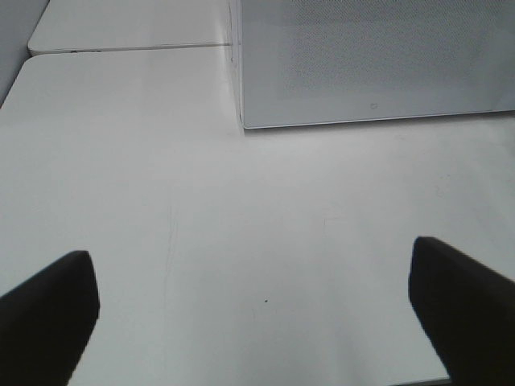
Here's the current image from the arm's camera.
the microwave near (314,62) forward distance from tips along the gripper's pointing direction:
37.6 cm
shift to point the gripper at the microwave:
7.3 cm right; 3.1 cm up
